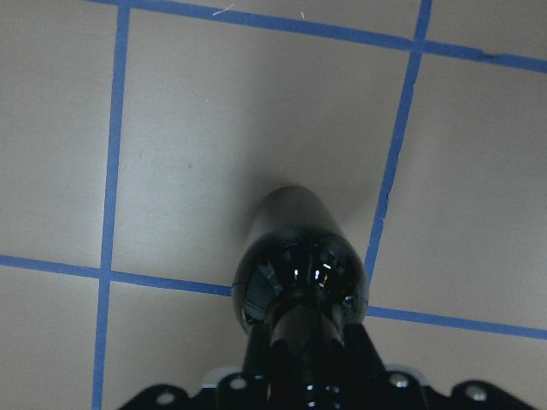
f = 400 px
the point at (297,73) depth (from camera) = 329 millimeters
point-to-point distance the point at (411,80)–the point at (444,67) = 29 millimeters
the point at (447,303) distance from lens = 374 millimeters
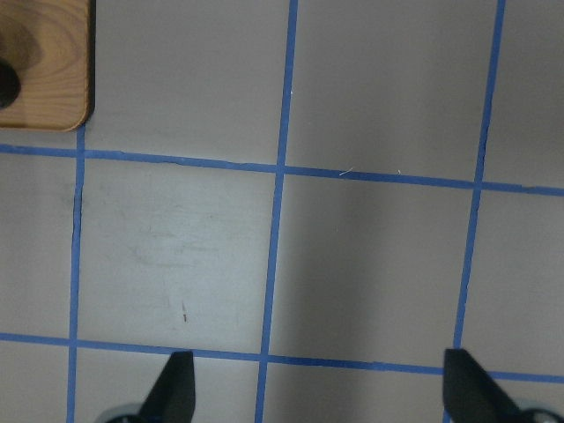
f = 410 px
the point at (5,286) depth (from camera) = 505 millimeters
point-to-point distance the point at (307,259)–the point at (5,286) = 377 millimeters
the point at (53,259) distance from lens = 502 millimeters
